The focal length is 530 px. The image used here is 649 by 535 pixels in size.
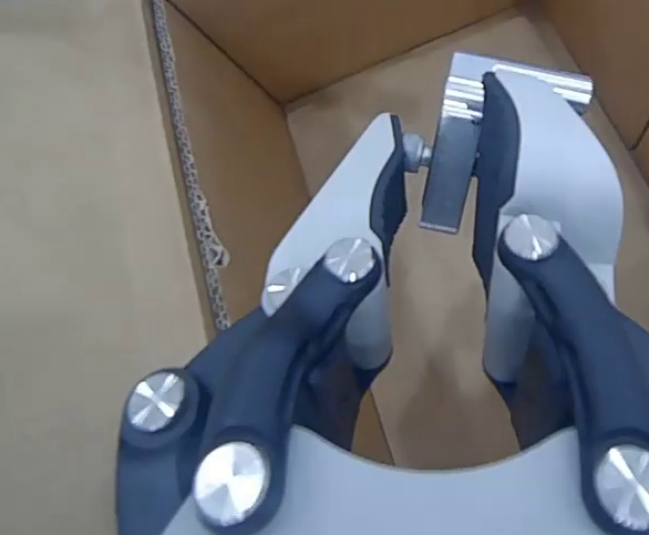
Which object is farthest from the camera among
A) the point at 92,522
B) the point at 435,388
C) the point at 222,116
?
the point at 435,388

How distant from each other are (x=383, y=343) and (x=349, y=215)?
0.078 feet

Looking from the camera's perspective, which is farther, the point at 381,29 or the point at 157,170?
the point at 381,29

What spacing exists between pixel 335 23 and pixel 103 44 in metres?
0.138

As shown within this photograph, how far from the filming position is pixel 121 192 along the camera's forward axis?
24.6 centimetres

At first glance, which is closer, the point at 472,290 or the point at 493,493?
the point at 493,493

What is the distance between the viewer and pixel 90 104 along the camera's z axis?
257mm

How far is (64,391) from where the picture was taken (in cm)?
22.4

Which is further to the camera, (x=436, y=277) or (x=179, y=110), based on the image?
(x=436, y=277)

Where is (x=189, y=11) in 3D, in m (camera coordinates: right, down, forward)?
(-0.080, -0.142, 0.294)

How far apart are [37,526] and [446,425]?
21.2 cm

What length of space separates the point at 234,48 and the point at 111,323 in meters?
0.189

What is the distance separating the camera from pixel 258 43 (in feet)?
1.103

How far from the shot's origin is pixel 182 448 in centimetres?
7.8

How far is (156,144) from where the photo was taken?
0.253m

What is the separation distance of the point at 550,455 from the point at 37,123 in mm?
256

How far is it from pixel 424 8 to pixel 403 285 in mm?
192

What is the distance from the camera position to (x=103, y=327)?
231 millimetres

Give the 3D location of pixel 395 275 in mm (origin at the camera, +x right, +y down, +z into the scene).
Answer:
(45, 6, 369)

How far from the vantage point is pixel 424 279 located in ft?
1.185

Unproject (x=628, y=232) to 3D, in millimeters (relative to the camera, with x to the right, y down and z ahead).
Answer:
(191, -16, 314)

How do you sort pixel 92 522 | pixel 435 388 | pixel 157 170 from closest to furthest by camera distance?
pixel 92 522, pixel 157 170, pixel 435 388

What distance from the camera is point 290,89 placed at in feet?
1.299
